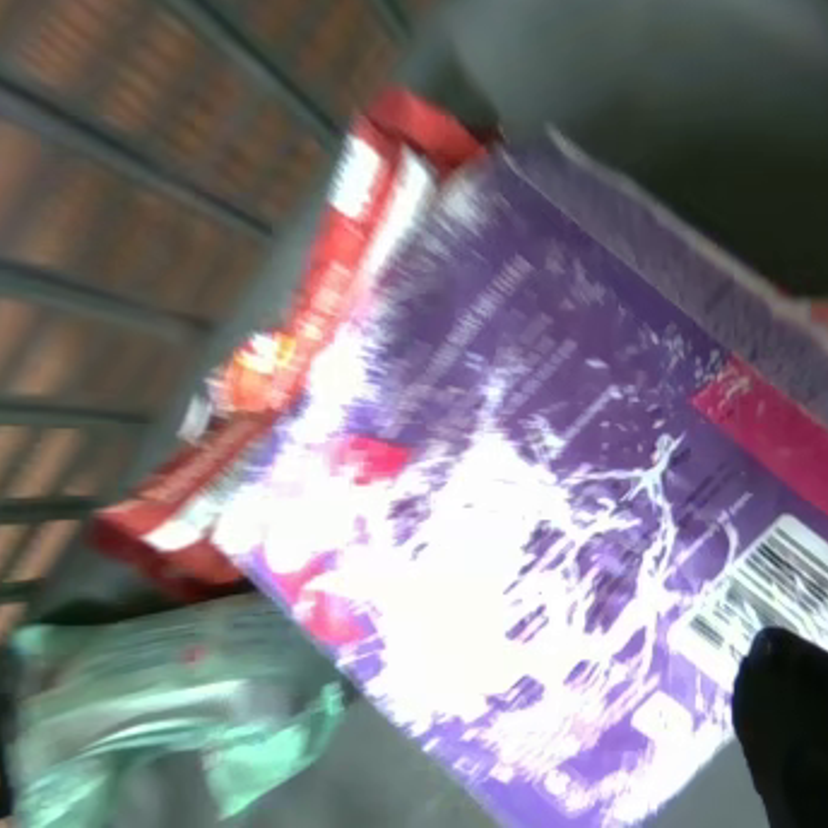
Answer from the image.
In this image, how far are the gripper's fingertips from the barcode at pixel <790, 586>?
about 9.6 cm
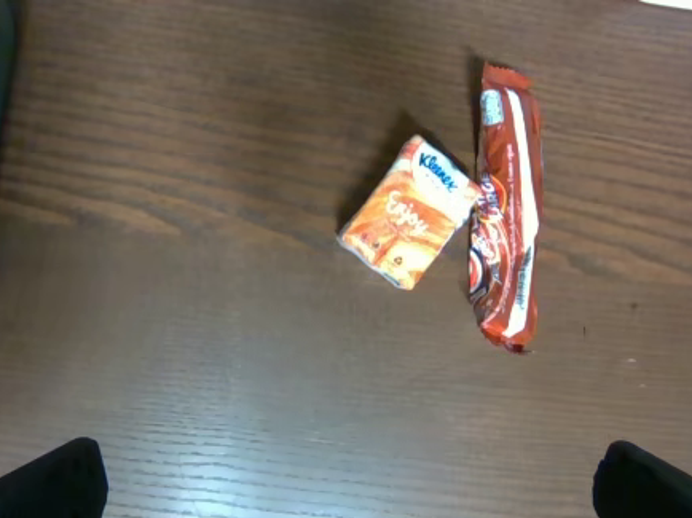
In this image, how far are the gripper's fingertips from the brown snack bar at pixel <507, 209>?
about 24.3 cm
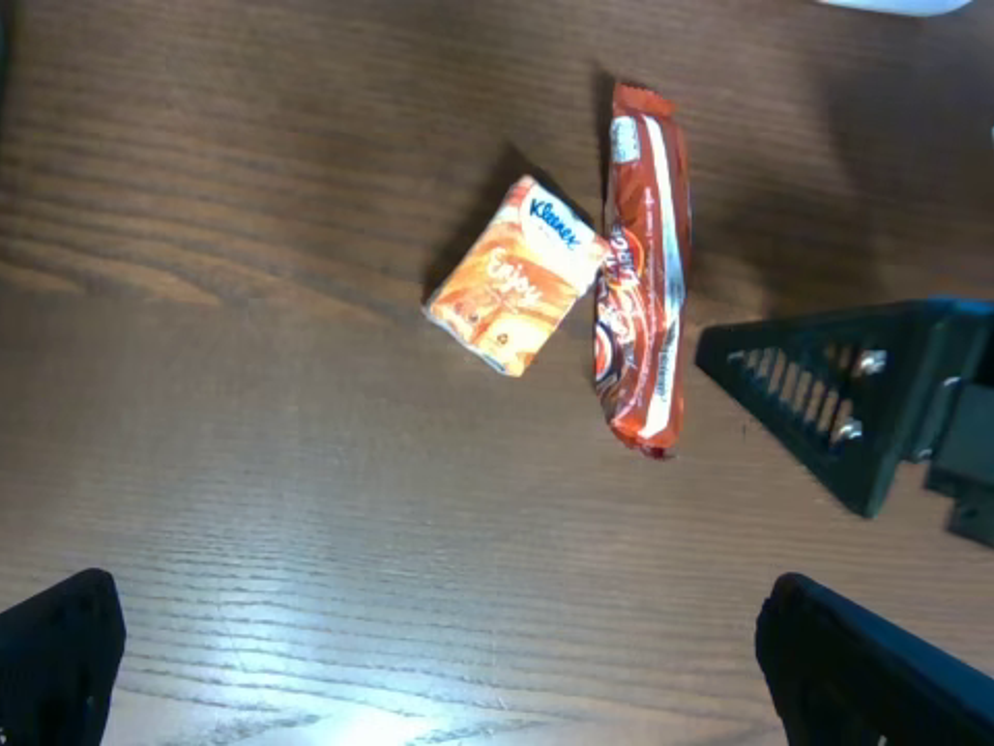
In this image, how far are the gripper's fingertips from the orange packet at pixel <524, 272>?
about 21.3 cm
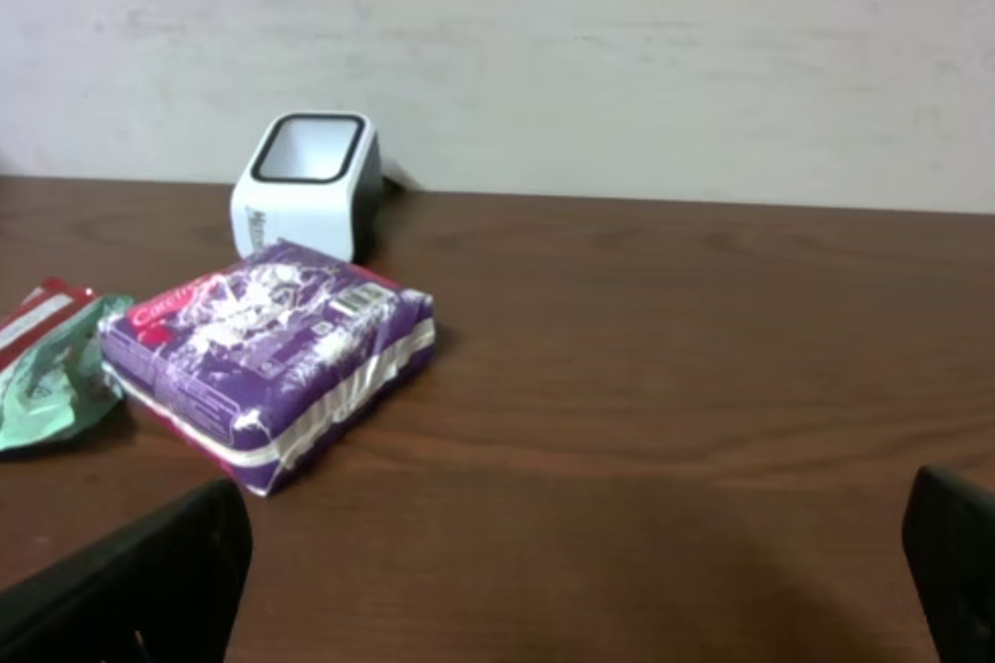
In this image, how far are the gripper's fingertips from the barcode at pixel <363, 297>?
about 27.4 cm
